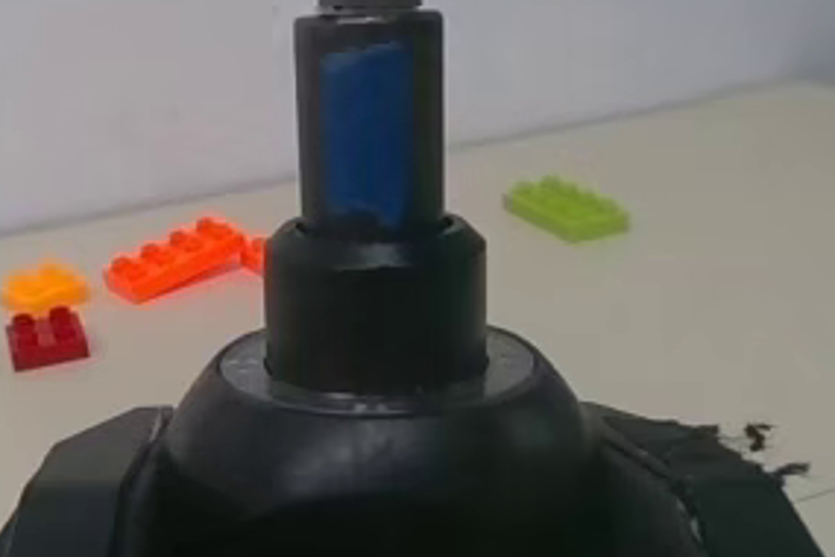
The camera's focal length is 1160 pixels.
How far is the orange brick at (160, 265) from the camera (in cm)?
54.3
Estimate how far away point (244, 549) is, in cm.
8.0
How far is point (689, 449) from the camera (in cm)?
8.2
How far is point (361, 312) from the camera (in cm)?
8.1
